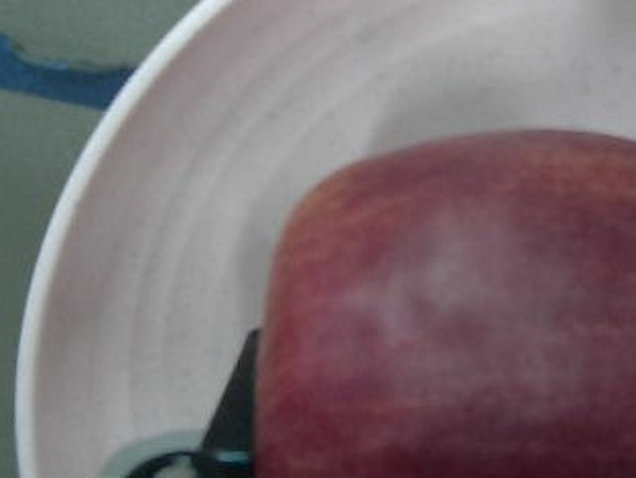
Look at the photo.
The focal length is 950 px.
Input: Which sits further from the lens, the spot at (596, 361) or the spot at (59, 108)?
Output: The spot at (59, 108)
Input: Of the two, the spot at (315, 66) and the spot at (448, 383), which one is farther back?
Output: The spot at (315, 66)
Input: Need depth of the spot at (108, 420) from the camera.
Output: About 18 centimeters
